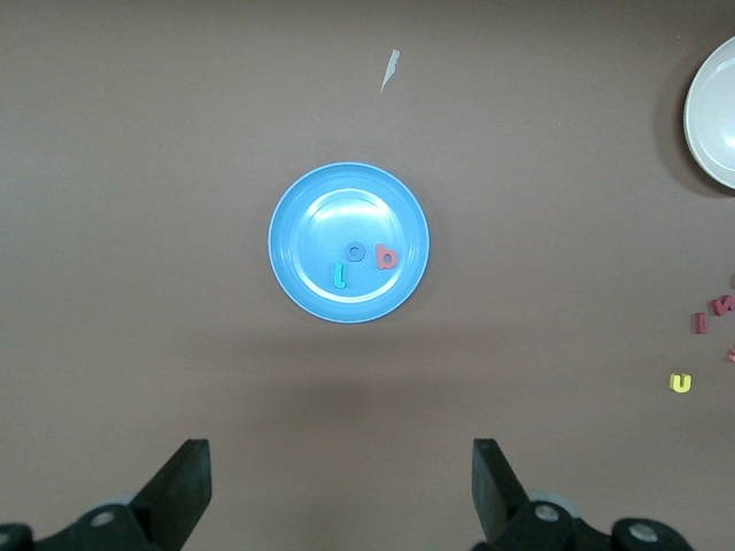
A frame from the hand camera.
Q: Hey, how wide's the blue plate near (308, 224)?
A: Edge to edge, the blue plate near (308, 224) spans 20.0 centimeters.
